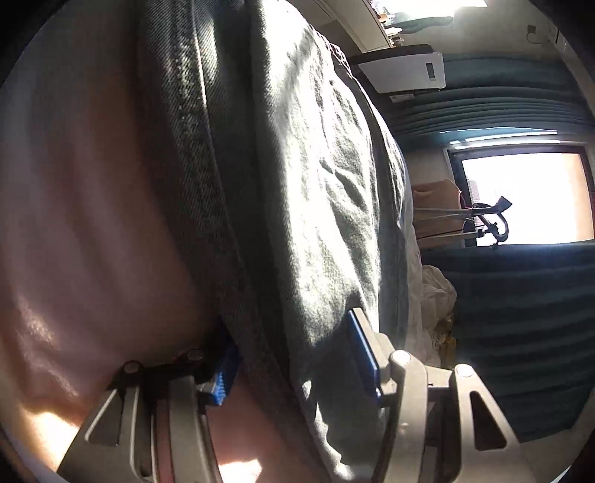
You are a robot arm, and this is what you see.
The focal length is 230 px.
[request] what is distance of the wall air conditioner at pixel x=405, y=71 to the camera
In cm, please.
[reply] 60.3 centimeters
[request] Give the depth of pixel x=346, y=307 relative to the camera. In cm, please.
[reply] 12.1 centimeters
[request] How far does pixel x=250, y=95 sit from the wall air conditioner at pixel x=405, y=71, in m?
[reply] 0.938 meters
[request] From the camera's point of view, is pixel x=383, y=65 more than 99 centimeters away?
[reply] no
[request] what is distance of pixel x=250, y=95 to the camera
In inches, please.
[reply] 3.3 inches
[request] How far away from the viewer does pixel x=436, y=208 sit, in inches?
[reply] 43.6 inches
